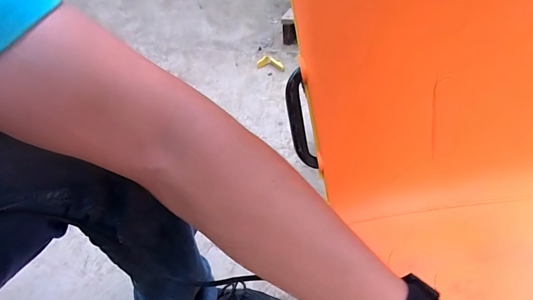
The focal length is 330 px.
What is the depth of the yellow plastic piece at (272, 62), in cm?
126.2
